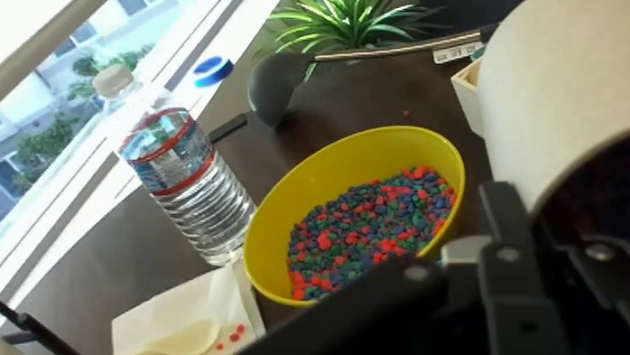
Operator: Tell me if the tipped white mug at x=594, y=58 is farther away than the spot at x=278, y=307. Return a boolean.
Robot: False
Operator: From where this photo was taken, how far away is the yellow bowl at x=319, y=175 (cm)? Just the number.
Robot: 56.3
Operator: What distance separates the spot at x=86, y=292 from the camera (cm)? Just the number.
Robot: 71.2
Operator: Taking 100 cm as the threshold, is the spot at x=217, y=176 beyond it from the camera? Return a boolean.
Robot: False
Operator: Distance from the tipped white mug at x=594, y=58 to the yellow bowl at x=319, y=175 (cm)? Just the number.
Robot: 42.2
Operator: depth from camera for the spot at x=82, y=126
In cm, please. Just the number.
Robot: 160.0
